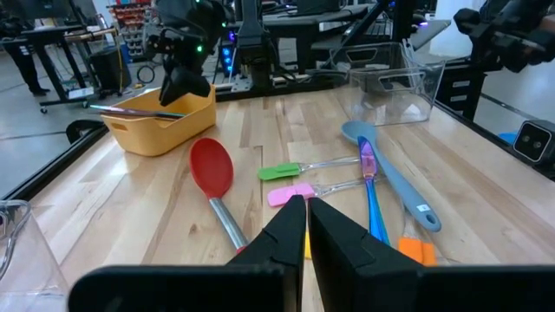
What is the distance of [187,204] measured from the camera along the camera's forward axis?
0.326 meters

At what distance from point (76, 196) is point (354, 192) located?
359mm

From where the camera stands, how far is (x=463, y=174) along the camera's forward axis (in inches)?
12.09

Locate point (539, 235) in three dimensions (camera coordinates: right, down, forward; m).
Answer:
(0.222, 0.066, 0.238)

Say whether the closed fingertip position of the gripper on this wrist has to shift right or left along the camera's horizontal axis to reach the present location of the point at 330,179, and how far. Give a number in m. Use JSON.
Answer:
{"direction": "right", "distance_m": 0.048}

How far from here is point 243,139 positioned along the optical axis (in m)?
0.428

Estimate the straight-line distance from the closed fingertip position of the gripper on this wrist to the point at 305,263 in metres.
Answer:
0.152

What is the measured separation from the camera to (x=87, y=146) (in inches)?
19.59

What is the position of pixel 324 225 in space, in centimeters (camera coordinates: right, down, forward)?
(1.3, 1.9, 8.1)

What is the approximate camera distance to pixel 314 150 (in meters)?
0.378

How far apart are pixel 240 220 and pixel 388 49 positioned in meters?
0.531

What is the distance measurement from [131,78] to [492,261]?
3935 millimetres

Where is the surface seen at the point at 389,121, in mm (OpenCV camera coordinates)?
(169, -56, 430)

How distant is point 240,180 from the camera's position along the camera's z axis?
1.133ft

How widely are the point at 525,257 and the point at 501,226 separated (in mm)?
32

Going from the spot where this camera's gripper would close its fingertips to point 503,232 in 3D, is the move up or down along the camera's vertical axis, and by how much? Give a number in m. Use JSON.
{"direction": "down", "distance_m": 0.046}

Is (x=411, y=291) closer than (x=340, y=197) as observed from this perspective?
Yes

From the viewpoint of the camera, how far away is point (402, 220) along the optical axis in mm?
273

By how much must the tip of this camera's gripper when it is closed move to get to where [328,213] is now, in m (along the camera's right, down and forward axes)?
(0.005, -0.002, -0.021)

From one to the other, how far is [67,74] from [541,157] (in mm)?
4284

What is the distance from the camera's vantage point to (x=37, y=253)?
0.794 feet

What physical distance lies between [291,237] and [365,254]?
0.019 metres

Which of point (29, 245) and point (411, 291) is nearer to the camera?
point (411, 291)

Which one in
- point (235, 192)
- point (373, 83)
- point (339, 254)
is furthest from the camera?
point (373, 83)

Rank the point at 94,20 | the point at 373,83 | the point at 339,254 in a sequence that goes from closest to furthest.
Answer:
the point at 339,254 < the point at 373,83 < the point at 94,20

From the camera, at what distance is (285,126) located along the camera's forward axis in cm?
43.9

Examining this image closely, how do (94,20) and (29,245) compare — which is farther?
(94,20)
